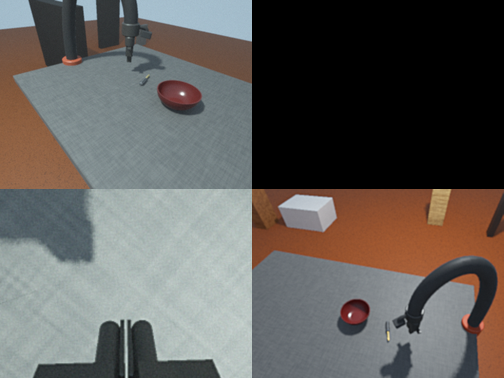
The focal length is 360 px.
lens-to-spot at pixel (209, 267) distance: 6.3 in
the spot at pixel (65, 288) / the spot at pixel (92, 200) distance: 1.7 in
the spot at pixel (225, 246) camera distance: 6.2 in
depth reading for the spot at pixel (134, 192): 5.9 in
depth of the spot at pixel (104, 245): 6.2 in
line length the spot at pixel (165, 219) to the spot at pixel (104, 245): 1.2 in
